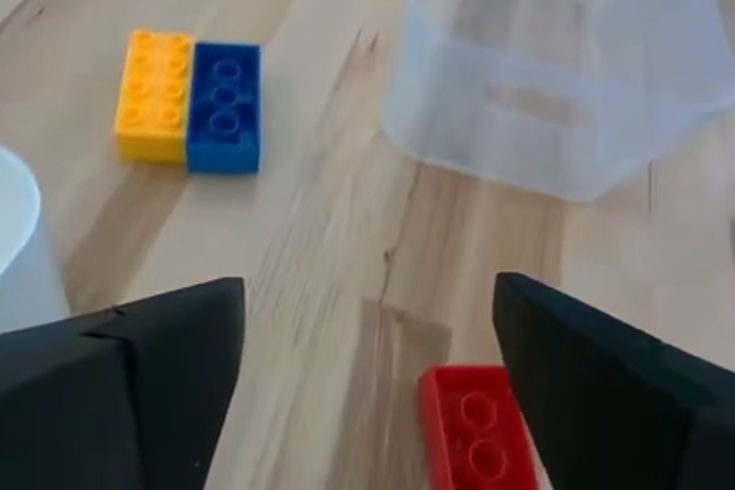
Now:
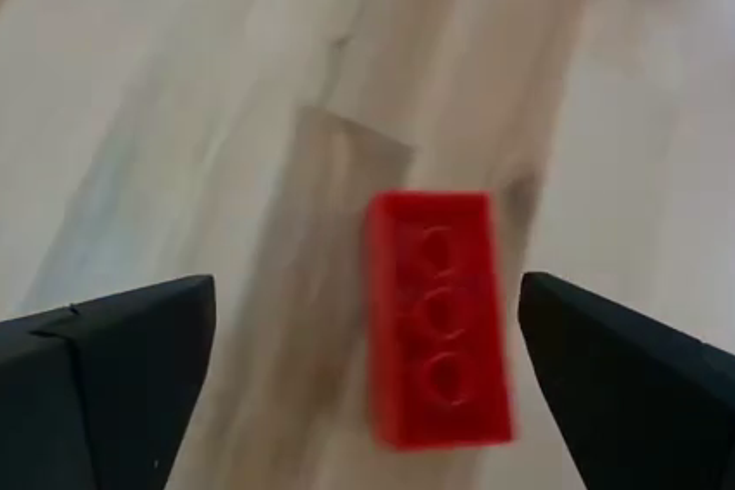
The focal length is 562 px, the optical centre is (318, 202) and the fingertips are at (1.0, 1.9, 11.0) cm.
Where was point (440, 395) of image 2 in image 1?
out of view
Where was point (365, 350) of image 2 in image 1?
out of view
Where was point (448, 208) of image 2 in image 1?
[483, 377]
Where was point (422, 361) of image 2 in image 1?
out of view
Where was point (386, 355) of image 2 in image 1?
out of view
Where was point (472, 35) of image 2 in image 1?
[485, 243]
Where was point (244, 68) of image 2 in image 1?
[322, 276]
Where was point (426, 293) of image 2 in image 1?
[471, 444]
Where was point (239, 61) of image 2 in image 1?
[318, 271]
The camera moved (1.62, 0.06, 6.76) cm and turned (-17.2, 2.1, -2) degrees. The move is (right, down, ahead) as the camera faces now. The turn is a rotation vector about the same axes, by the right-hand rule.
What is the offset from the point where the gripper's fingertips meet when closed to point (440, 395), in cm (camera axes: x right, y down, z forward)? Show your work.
In image 1: out of view, so can't triangulate
Depth ≈ 14.3 cm
Right of the camera = (x - centre x) * depth / focal length = (440 - 318) * 14.3 / 562 = 3.1 cm
Down from the camera = (y - centre y) * depth / focal length = (395 - 202) * 14.3 / 562 = 4.9 cm
Offset = (right, down, depth) - fingertips = (3.1, 4.9, 14.3) - (1.0, 1.9, 11.0) = (2.1, 3.0, 3.3) cm
Would closing now pinch that exact spot? no
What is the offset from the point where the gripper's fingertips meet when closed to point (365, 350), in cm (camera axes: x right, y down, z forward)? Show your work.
In image 1: out of view, so can't triangulate
Depth ≈ 16.1 cm
Right of the camera = (x - centre x) * depth / focal length = (365 - 318) * 16.1 / 562 = 1.3 cm
Down from the camera = (y - centre y) * depth / focal length = (350 - 202) * 16.1 / 562 = 4.2 cm
Offset = (right, down, depth) - fingertips = (1.3, 4.2, 16.1) - (1.0, 1.9, 11.0) = (0.3, 2.3, 5.1) cm
Would closing now pinch that exact spot? no
